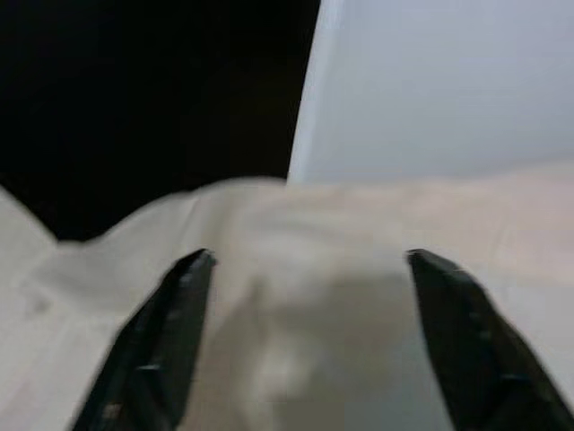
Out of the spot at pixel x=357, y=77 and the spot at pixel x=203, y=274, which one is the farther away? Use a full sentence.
Measured from the camera, the farther of the spot at pixel x=357, y=77 and the spot at pixel x=203, y=274 is the spot at pixel x=357, y=77.
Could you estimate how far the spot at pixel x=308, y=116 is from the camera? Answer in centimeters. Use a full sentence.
The distance between the camera and the spot at pixel x=308, y=116 comes out to 32.9 cm.
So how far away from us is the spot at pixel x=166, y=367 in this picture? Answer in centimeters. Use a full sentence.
The z-distance from the camera to the spot at pixel x=166, y=367 is 7.3 cm.
